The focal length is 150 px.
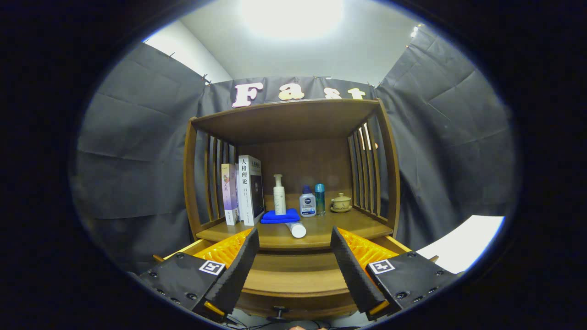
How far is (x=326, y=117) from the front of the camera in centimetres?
41.3

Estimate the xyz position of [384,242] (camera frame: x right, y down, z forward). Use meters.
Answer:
(0.216, 0.202, 0.287)

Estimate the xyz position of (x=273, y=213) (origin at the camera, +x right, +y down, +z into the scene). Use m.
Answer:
(-0.086, 0.178, 0.523)

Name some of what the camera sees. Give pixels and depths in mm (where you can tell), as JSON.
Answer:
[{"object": "cabinet", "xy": [387, 183]}, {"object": "tube", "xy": [296, 229], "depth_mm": 331}, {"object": "countertop", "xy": [330, 227]}, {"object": "drawer", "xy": [293, 284]}]

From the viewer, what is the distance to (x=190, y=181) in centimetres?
32.6

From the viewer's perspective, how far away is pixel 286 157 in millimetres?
658

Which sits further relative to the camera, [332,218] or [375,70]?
[375,70]

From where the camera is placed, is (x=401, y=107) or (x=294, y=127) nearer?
(x=294, y=127)

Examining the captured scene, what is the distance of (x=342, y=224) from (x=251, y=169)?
0.349 m

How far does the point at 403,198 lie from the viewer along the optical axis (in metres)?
0.892

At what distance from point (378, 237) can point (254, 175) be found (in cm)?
44.0

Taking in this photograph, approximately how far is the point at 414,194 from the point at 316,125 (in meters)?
0.857

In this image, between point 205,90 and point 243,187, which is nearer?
point 243,187

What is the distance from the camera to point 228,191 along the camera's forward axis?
1.441 ft

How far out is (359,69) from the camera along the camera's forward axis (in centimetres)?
181.7

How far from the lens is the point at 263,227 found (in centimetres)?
42.5

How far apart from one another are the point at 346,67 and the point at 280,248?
2.858 metres

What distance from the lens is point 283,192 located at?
546mm
